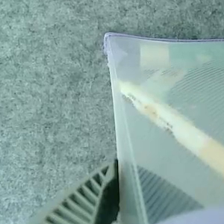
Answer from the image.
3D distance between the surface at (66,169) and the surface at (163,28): 13.5 centimetres
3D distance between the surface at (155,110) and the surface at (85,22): 10.3 centimetres
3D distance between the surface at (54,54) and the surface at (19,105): 4.7 centimetres
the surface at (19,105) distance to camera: 27.1 centimetres
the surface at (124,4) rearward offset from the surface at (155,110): 6.0 centimetres
